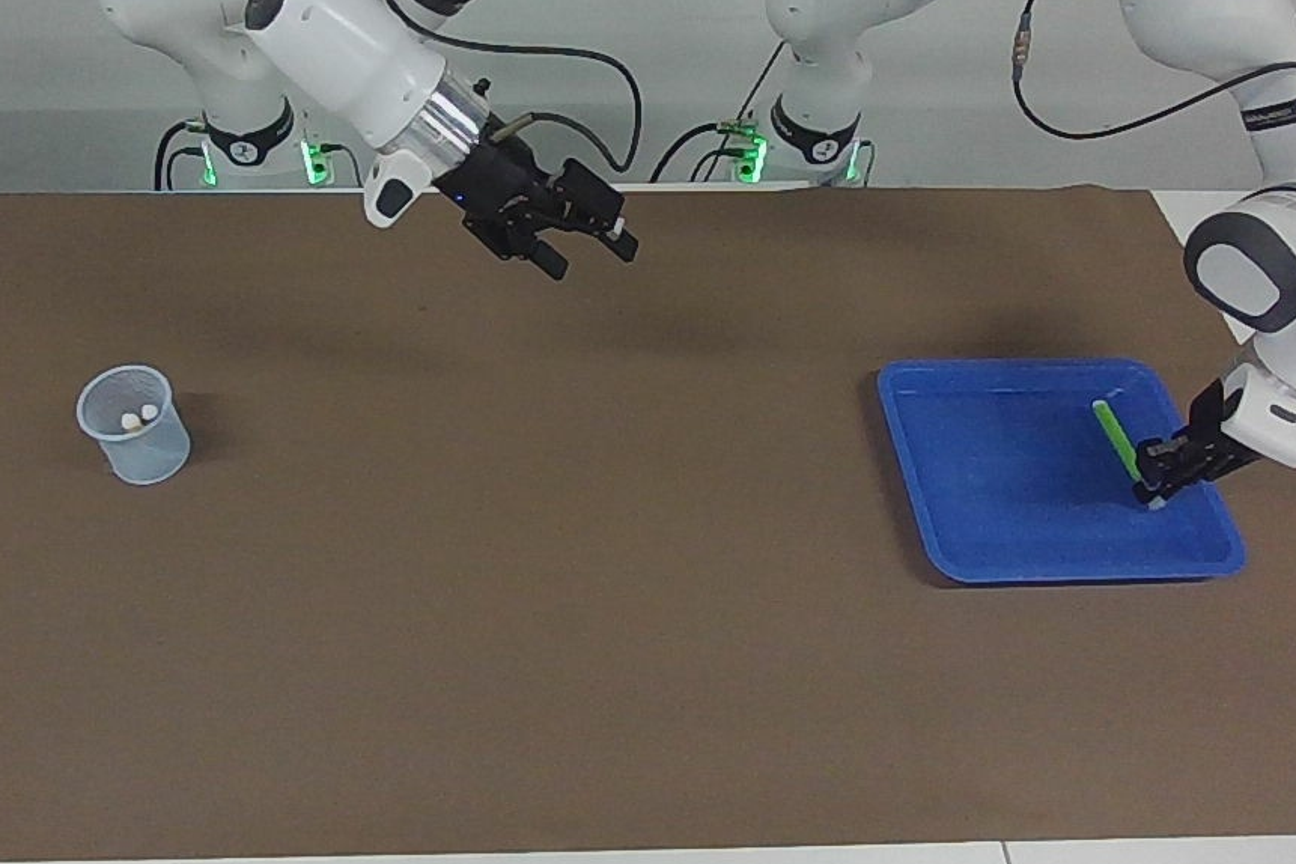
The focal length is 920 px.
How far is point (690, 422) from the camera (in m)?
1.041
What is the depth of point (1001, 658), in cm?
88.4
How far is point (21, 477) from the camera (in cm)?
97.9
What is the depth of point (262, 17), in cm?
63.0
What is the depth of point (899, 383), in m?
1.049
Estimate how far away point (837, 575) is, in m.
0.937
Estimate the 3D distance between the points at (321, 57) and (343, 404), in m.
0.485
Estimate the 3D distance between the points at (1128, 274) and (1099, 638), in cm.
51.6
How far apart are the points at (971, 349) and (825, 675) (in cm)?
45.4
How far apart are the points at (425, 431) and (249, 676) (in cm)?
30.8
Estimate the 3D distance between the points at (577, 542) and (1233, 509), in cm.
70.1
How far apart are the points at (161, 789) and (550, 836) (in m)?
0.341
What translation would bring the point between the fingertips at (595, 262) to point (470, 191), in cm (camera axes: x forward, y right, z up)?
-9.7, -10.3, 4.4
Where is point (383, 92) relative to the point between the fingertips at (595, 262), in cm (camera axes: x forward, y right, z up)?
-15.6, -16.1, 10.4
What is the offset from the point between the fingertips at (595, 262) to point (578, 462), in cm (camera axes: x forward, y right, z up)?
18.8, -0.7, -19.6
